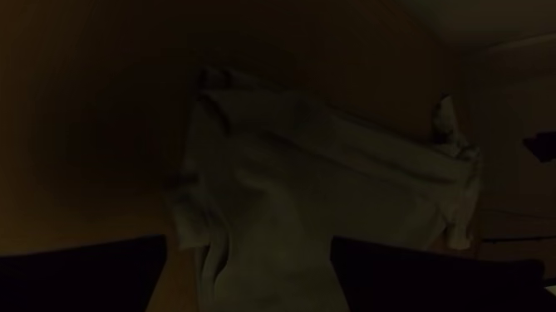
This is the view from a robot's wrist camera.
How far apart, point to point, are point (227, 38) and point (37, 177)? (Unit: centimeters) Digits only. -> 15.5
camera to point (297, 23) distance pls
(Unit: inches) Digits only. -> 9.9
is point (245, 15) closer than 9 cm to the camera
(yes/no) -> no
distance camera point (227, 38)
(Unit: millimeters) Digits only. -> 195
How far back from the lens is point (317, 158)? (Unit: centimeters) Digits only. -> 22.2
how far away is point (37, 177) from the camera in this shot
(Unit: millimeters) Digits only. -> 106
